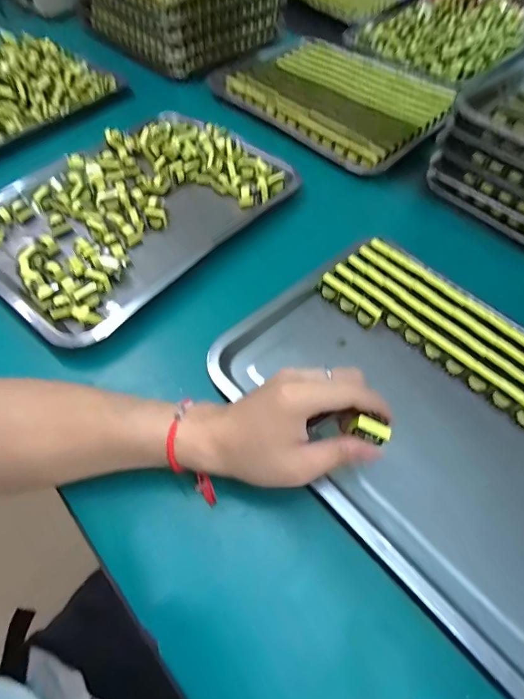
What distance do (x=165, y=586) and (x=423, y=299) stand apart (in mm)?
359

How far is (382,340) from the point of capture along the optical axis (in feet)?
1.305

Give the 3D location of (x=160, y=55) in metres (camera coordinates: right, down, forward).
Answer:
(-0.193, -0.562, 0.709)

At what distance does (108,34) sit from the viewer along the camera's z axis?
2.598 feet

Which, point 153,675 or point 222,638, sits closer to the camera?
point 222,638

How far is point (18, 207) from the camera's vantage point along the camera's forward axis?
1.540ft

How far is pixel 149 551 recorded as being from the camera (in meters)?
0.302

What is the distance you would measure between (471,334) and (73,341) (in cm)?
39.0

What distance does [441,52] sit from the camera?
2.206 ft

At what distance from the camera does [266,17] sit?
0.731m

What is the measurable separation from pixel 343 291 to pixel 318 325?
4.6 cm

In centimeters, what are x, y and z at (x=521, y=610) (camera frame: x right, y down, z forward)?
(18.8, 18.9, 27.1)

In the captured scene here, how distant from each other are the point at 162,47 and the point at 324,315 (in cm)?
64.1

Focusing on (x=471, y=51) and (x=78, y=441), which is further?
(x=471, y=51)

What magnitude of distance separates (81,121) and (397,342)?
0.609 meters

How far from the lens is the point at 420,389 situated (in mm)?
378

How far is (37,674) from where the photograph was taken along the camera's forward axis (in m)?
0.369

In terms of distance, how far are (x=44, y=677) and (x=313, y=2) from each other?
1270 mm

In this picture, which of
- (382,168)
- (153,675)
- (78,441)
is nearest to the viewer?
(78,441)

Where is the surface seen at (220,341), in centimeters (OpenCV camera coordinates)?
(-4.0, -0.8, 36.8)

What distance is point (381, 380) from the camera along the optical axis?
0.394 meters

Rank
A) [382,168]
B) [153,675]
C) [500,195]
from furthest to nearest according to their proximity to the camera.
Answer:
[382,168] → [500,195] → [153,675]

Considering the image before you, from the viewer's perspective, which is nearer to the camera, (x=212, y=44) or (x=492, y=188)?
(x=492, y=188)
